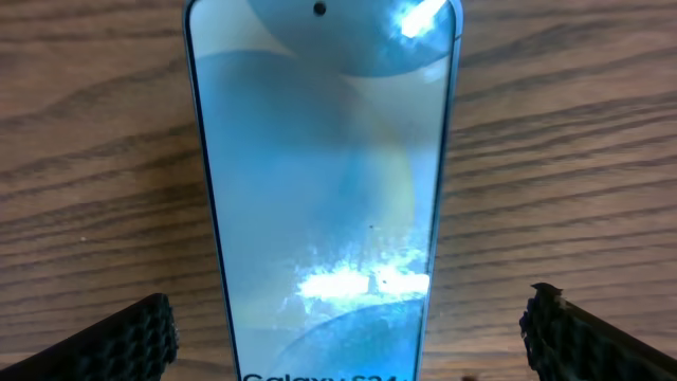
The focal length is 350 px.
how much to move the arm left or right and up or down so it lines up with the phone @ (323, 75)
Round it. Slide 0 cm to the left and 6 cm up.
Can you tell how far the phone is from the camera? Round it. It's 10 cm away.
